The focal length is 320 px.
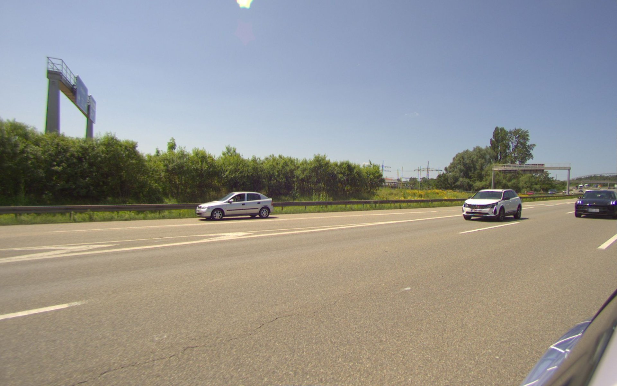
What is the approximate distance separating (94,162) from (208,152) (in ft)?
24.1

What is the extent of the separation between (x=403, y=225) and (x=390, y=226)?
0.77m

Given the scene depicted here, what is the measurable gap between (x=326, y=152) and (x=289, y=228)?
18.1 m

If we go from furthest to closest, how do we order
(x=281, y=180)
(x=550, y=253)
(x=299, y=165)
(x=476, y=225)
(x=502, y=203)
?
(x=299, y=165), (x=281, y=180), (x=502, y=203), (x=476, y=225), (x=550, y=253)

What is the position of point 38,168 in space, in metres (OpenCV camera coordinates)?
(-15.50, -1.17, 18.60)

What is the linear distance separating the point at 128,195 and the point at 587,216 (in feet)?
94.4

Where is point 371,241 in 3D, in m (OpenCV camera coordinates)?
(2.01, 1.49, 9.50)

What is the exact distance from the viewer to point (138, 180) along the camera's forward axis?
2178cm

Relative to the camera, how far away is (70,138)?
62.7ft

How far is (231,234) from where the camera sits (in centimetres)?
1069

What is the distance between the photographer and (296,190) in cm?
3151

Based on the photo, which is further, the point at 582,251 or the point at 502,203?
the point at 502,203

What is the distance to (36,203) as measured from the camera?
1795 centimetres

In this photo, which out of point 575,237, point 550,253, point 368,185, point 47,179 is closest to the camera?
point 550,253

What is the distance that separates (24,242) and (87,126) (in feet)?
122

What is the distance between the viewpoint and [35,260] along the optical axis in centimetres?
663

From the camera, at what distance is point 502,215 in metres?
16.1

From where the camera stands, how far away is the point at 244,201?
16.8 meters

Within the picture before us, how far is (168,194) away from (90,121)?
985 inches

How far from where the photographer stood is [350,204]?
25382mm

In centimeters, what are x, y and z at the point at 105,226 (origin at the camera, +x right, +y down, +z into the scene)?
(-832, 148, 1333)

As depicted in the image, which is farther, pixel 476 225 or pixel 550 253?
pixel 476 225
